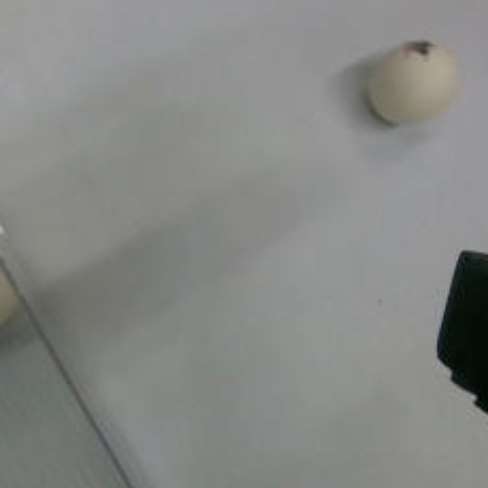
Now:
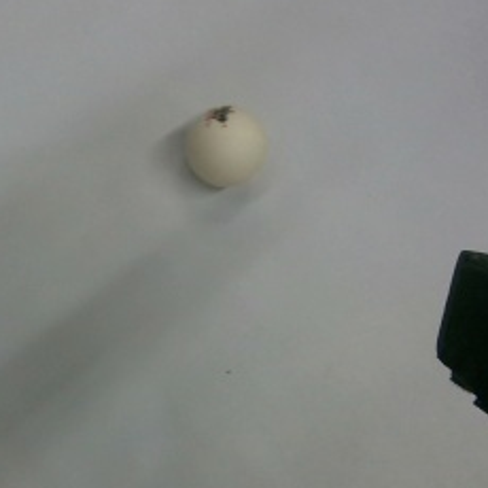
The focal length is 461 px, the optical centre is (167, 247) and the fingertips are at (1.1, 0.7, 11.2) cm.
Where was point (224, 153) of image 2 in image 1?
[411, 88]
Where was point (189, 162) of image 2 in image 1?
[370, 93]
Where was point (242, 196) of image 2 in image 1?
[415, 136]
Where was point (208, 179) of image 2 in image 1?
[386, 114]
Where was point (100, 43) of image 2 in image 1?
out of view
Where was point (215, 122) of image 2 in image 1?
[415, 54]
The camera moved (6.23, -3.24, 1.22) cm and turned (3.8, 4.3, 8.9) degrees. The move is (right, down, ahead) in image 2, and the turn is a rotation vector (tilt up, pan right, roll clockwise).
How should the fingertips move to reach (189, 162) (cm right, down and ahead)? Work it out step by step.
Same point in image 1: (370, 93)
Lens distortion: small
Without the rotation = (370, 93) rotated by (-3.8, -4.3, -8.9) degrees = (304, 105)
Disparity in x = 304 - 189 = 115 px
Pixels from centre = 304 - 167 = 137 px
Depth = (focal length * move right - pixels from centre * move ahead) / disparity = (461 * 6.23 - 137 * 1.22) / 115 = (2872.03 - 167.14) / 115 = 2704.89 / 115 = 23.5 cm
Right of the camera = (x - centre x) * depth / focal length = (189 - 167) * 23.5 / 461 = 1.1 cm
Down from the camera = (y - centre y) * depth / focal length = (162 - 247) * 23.5 / 461 = -4.3 cm
From the fingertips = (right, down, depth) - fingertips = (1.1, -4.3, 23.5) - (1.1, 0.7, 11.2) = (0.0, -5.0, 12.3) cm
Between the fingers? no
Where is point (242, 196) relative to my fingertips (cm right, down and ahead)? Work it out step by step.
Same point in image 1: (415, 136)
Lens distortion: small
Without the rotation = (415, 136) rotated by (-3.8, -4.3, -8.9) degrees = (352, 139)
Disparity in x = 352 - 242 = 110 px
Pixels from centre = 352 - 167 = 185 px
Depth = (focal length * move right - pixels from centre * move ahead) / disparity = (461 * 6.23 - 185 * 1.22) / 110 = (2872.03 - 225.7) / 110 = 2646.33 / 110 = 24.1 cm
Right of the camera = (x - centre x) * depth / focal length = (242 - 167) * 24.1 / 461 = 3.9 cm
Down from the camera = (y - centre y) * depth / focal length = (196 - 247) * 24.1 / 461 = -2.7 cm
From the fingertips = (right, down, depth) - fingertips = (3.9, -2.7, 24.1) - (1.1, 0.7, 11.2) = (2.8, -3.4, 12.9) cm
Between the fingers? no
